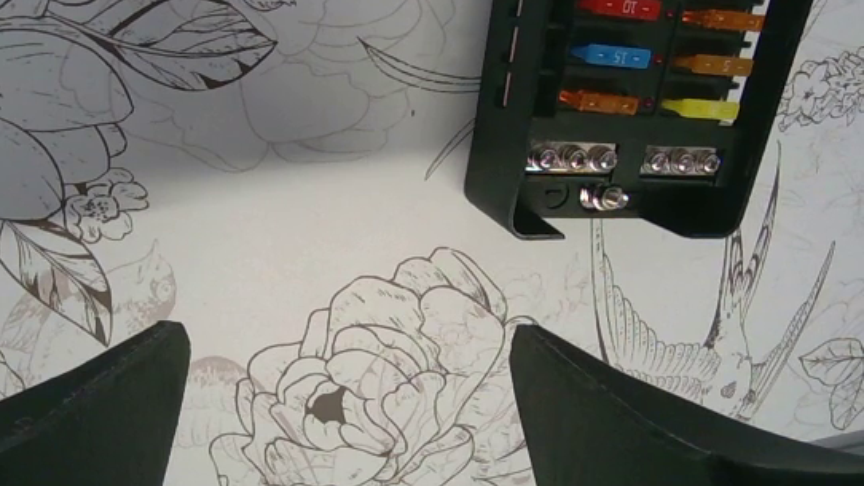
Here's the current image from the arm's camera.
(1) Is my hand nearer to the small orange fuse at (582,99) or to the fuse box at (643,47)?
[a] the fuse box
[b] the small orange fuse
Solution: b
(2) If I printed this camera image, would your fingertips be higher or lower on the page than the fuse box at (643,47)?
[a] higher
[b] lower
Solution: b
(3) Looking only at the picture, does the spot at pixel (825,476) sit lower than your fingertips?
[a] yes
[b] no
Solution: a
